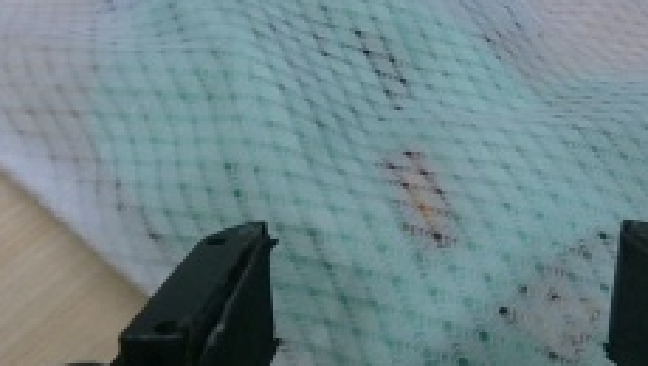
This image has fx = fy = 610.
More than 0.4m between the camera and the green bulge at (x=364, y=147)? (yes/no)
no

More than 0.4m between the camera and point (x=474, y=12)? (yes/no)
no

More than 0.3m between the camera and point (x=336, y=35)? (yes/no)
no

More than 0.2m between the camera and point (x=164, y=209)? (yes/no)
no

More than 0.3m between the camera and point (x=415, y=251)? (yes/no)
no

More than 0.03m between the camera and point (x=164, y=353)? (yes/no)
yes

